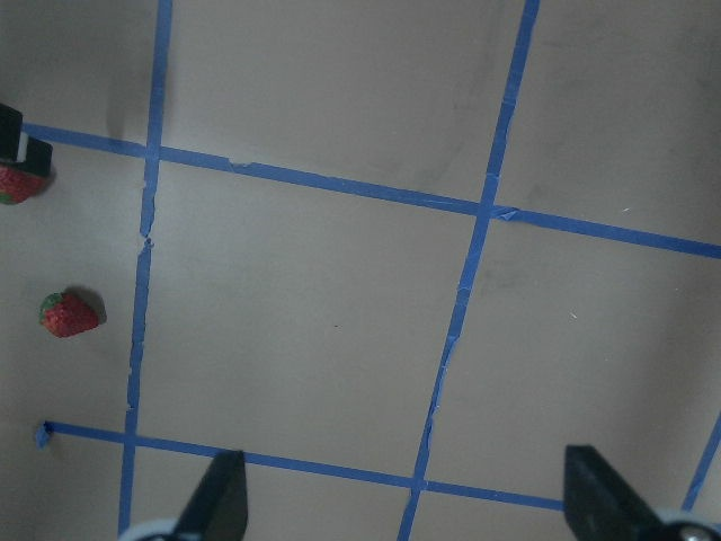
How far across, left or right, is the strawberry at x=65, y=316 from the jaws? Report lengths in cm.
22.8 centimetres to the left

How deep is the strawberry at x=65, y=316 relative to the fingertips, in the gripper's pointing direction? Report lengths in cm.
21.5 centimetres

